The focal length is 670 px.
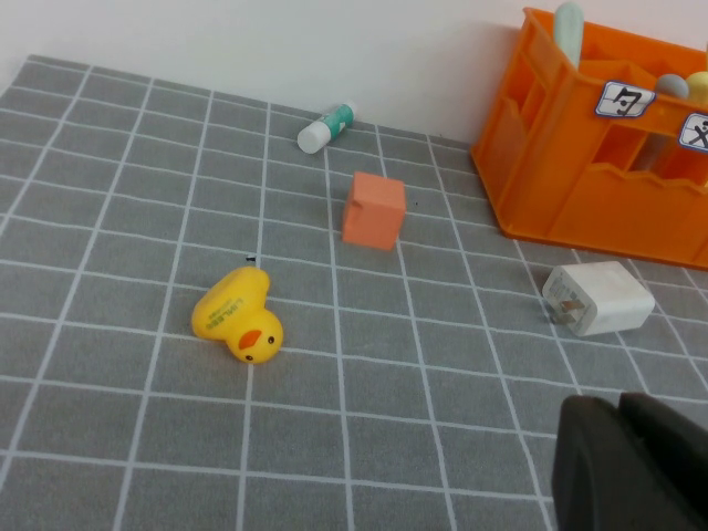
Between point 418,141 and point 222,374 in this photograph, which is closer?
point 222,374

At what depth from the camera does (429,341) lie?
40.4 cm

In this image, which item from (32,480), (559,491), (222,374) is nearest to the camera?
(559,491)

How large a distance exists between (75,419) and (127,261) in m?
0.117

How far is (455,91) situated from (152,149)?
0.275 metres

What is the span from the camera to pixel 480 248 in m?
0.499

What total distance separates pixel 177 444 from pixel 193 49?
0.378 meters

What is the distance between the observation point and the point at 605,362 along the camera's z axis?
428mm

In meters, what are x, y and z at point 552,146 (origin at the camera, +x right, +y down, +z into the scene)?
(0.141, -0.089, 0.468)

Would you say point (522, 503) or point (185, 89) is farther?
point (185, 89)

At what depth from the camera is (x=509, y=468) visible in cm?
34.3

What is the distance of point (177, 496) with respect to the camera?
288 mm

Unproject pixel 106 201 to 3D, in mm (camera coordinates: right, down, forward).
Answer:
(-158, -47, 436)

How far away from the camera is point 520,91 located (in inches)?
21.13

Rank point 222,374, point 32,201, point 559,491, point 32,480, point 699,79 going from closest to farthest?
point 559,491 < point 32,480 < point 222,374 < point 32,201 < point 699,79

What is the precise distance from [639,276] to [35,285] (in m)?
0.423

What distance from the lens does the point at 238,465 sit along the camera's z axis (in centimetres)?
30.7

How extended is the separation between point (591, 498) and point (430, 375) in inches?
11.72

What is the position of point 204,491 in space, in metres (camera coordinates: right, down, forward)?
(-0.063, 0.095, 0.292)

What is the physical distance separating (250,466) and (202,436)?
0.088 ft

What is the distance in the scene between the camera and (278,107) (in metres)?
0.599

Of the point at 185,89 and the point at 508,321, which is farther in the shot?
the point at 185,89

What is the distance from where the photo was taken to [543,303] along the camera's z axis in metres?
0.462
